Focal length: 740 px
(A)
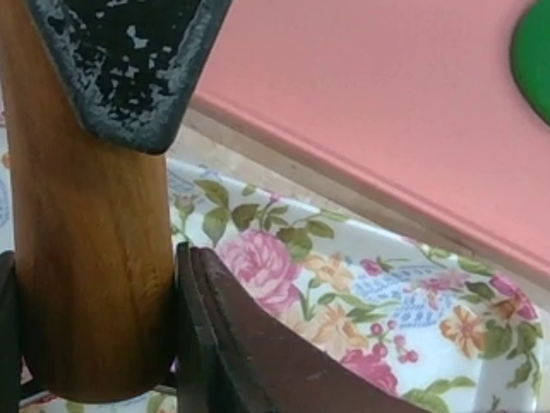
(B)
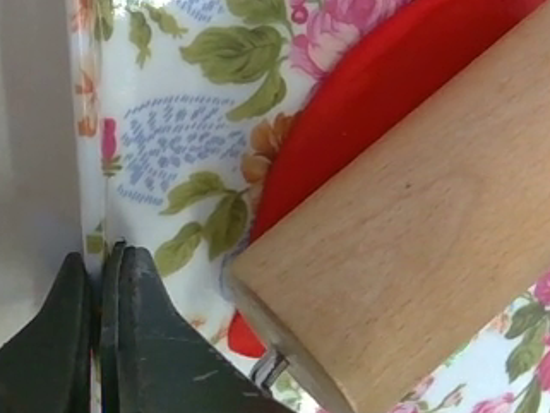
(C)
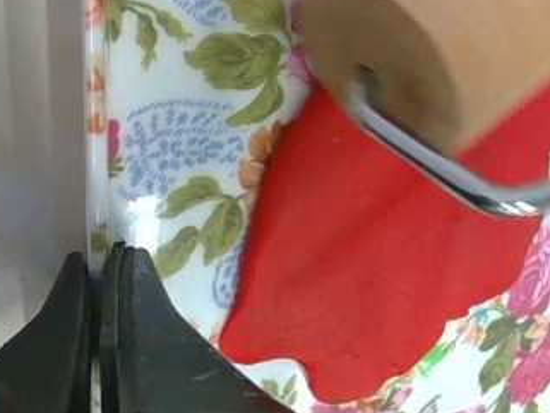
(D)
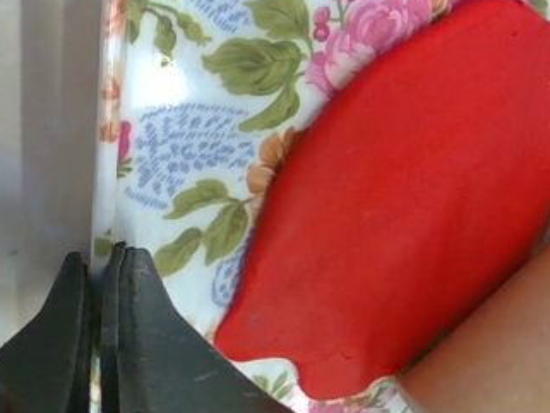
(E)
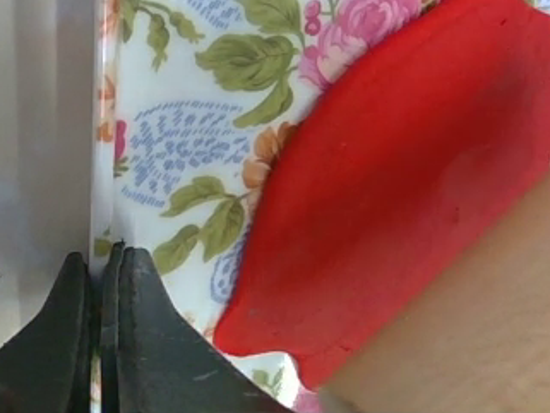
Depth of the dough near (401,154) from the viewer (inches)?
7.1 inches
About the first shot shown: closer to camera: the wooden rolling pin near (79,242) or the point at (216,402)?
The point at (216,402)
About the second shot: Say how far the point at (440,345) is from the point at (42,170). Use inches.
3.2 inches
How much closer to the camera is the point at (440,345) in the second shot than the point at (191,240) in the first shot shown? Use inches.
3.9 inches
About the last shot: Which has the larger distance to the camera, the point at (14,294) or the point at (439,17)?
The point at (439,17)
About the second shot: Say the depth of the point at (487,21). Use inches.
6.8 inches
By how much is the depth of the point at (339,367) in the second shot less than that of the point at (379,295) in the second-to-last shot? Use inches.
2.4 inches
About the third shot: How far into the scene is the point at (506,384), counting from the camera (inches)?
10.1 inches
